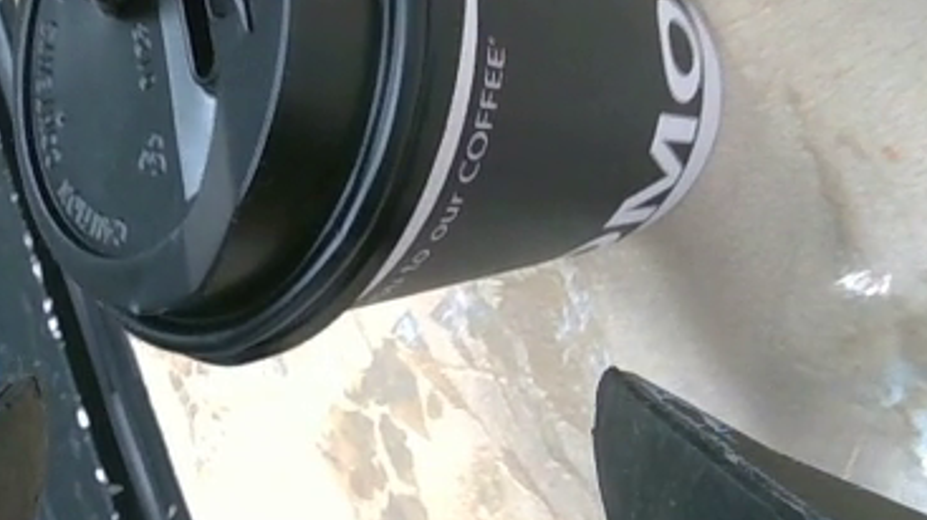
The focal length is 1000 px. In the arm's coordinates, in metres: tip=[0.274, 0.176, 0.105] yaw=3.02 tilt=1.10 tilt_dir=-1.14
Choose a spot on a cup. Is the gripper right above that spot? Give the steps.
Cup: pixel (375, 82)
Spot straight below the gripper: (638, 352)
Offset right in the image ≈ 0.025 m (measured in the arm's xy plane; from this camera angle, the point appears left of the landing spot)
Offset up in the image ≈ 0.042 m
Image right, in the arm's axes = (cos(yaw), sin(yaw)) = (cos(3.02), sin(3.02)) = (-0.993, 0.121)
Image up, in the arm's axes = (-sin(yaw), cos(yaw)) = (-0.121, -0.993)
Move = offset right × image right + offset up × image up = 0.025 × (-0.993, 0.121) + 0.042 × (-0.121, -0.993) = (-0.030, -0.039) m
Target = tip + move = (0.274, 0.176) + (-0.030, -0.039) = (0.244, 0.137) m
Distance to move = √((-0.030)² + (-0.039)²) = 0.049 m
Lined up (within 0.02 m)? 0.049 ≥ 0.02, so no
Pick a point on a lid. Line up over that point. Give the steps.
Lid: pixel (190, 119)
Spot straight below the gripper: (638, 352)
Offset right in the image ≈ -0.003 m
Offset up in the image ≈ 0.040 m
Image right, in the arm's axes = (cos(yaw), sin(yaw)) = (cos(3.02), sin(3.02)) = (-0.993, 0.121)
Image up, in the arm's axes = (-sin(yaw), cos(yaw)) = (-0.121, -0.993)
Move = offset right × image right + offset up × image up = -0.003 × (-0.993, 0.121) + 0.040 × (-0.121, -0.993) = (-0.002, -0.040) m
Target = tip + move = (0.274, 0.176) + (-0.002, -0.040) = (0.272, 0.136) m
Distance to move = √((-0.002)² + (-0.040)²) = 0.040 m
Lined up before moving (within 0.02 m)? 0.040 ≥ 0.02, so no
